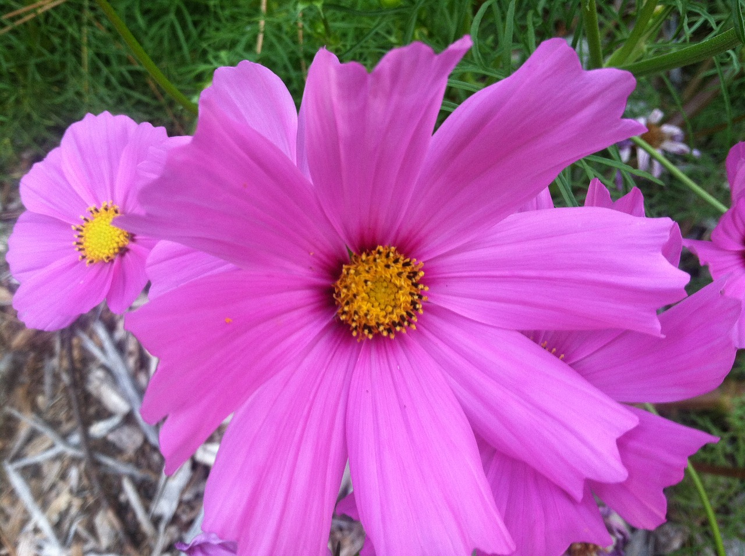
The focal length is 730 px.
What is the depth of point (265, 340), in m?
0.11
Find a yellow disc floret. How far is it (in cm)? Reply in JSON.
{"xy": [379, 292], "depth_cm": 11.9}
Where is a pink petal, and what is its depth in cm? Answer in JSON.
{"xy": [561, 271], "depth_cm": 10.8}
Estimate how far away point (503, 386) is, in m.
0.11
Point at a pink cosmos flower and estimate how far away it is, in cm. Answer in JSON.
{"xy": [82, 223], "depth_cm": 17.8}
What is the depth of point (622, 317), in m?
0.10
